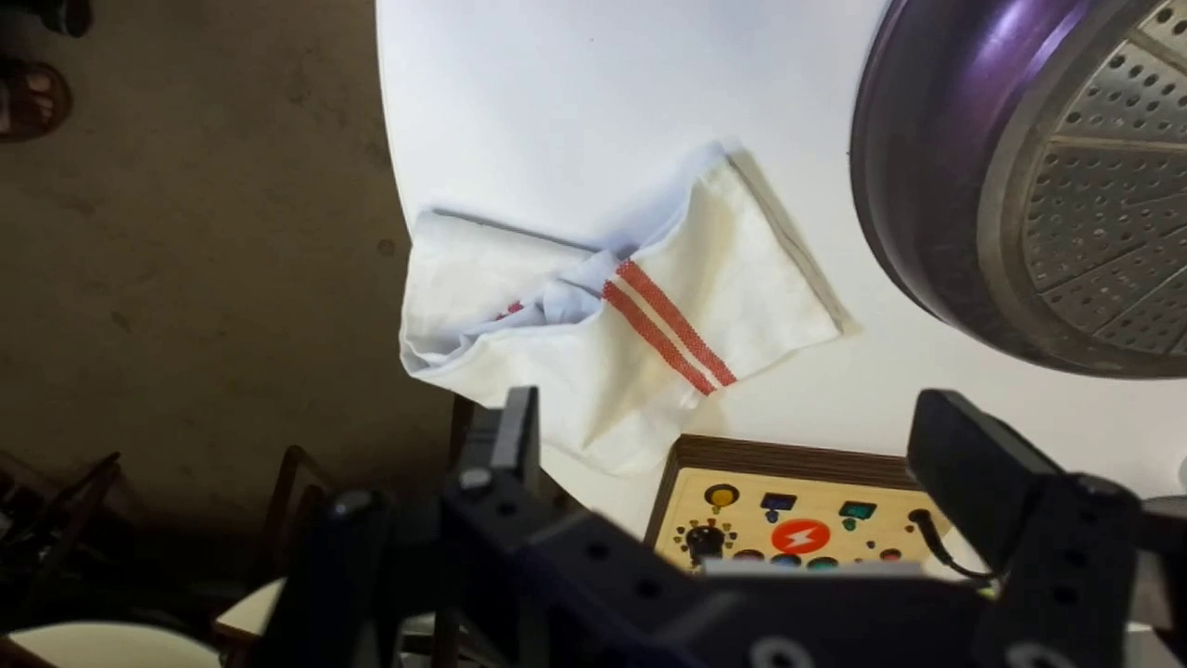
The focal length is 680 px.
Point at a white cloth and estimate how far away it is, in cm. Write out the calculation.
Position in the image: (628, 326)
Opposite edges: (406, 369), (808, 284)
Size in pixels = sqrt((808 - 406)^2 + (369 - 284)^2) = 411 px
True size: about 22.4 cm
Depth = focal length * true size / size in pixels = 680 * 22.4 / 411 = 37.1 cm
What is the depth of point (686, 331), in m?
0.375
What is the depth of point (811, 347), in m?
0.402
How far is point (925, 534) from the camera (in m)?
0.453
